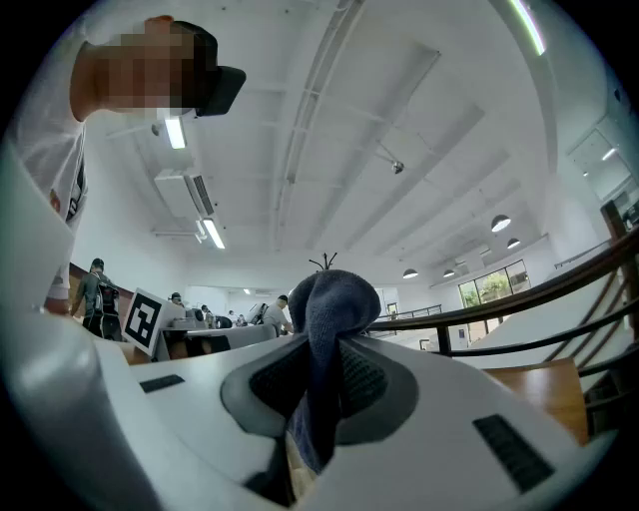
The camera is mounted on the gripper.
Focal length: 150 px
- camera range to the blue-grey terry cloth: 0.1 m
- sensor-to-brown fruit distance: no brown fruit in view
